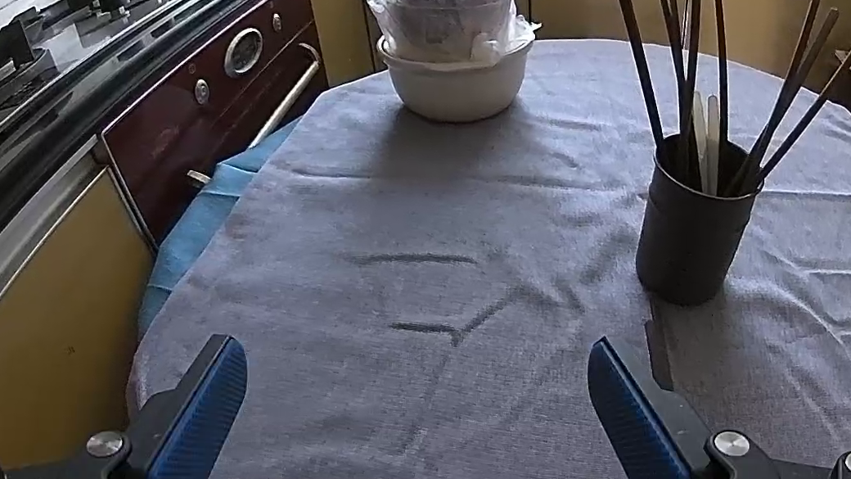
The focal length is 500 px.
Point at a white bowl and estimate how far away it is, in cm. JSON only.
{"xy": [434, 90], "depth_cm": 53.1}
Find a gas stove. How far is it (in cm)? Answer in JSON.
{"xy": [25, 75], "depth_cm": 44.5}
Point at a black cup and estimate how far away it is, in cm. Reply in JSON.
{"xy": [689, 241], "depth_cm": 29.6}
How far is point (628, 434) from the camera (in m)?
0.09
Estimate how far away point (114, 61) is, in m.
0.42
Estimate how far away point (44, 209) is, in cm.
33.1
